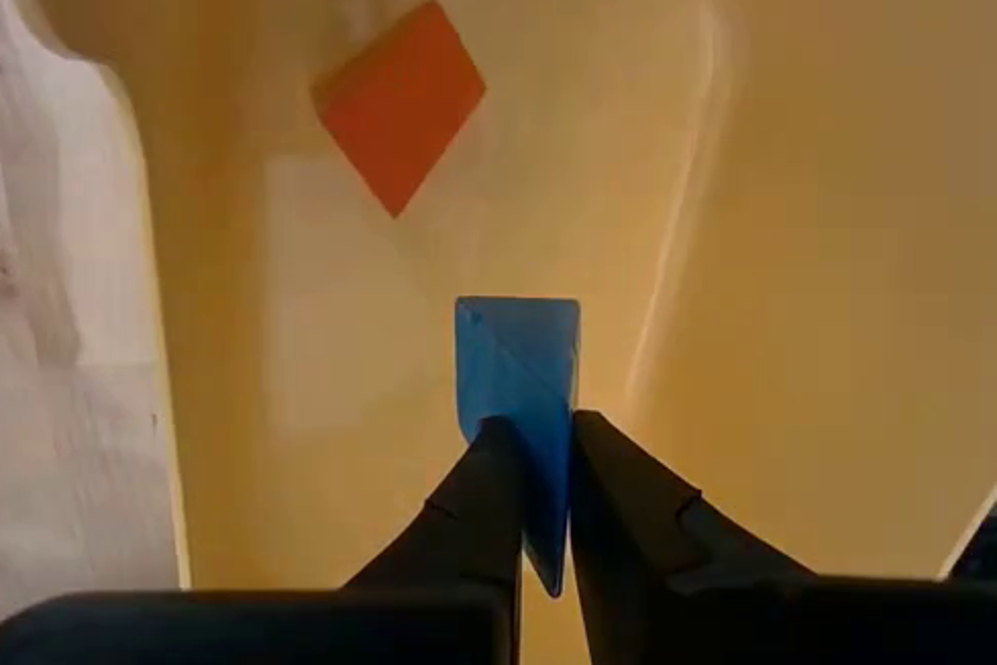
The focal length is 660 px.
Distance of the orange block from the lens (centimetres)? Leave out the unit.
18.6
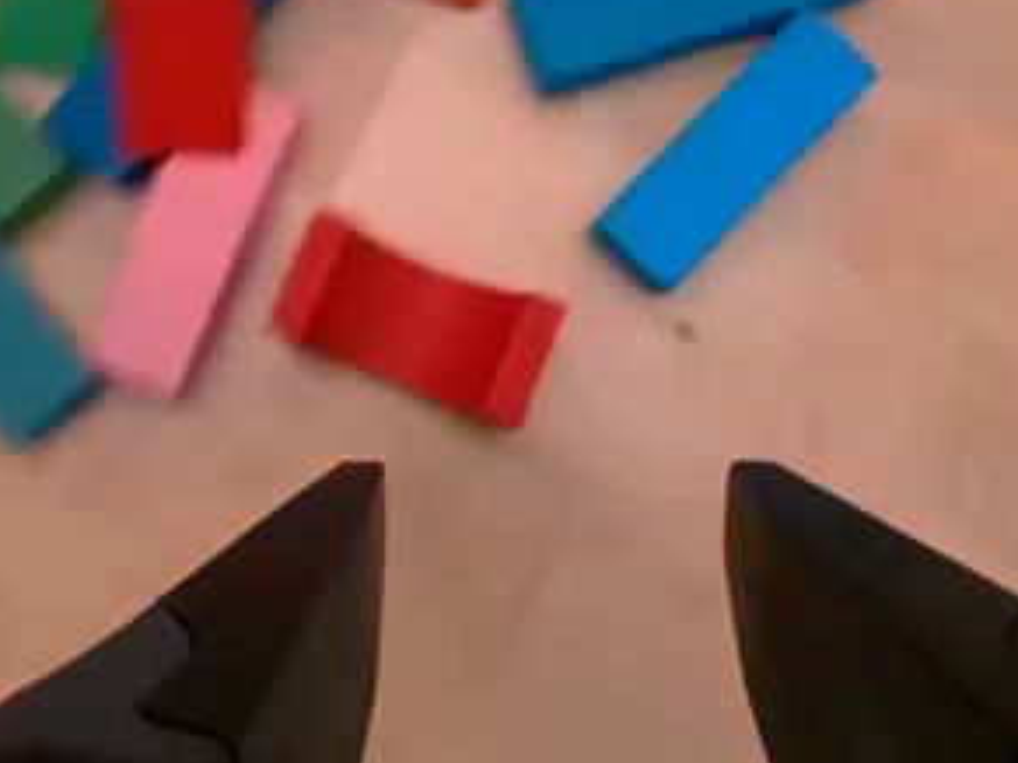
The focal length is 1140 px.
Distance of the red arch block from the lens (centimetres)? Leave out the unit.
26.4
